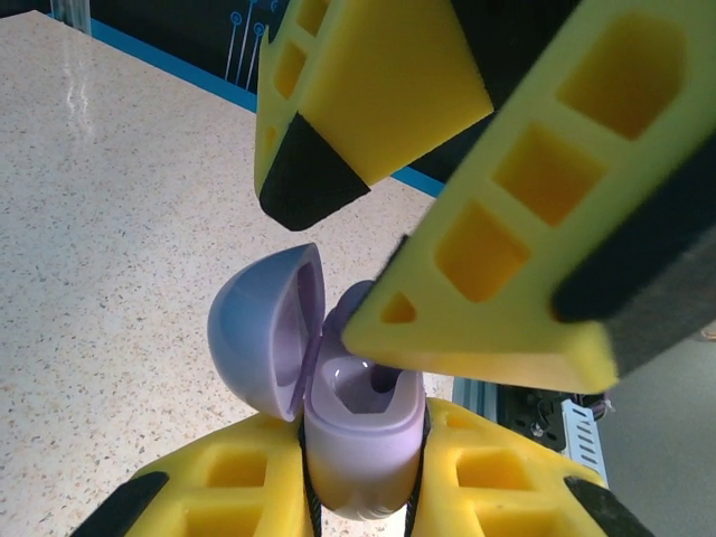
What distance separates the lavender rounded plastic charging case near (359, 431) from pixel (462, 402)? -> 39.1 cm
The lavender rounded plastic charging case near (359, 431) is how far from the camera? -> 6.4 cm
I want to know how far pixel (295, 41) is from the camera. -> 8.5 cm
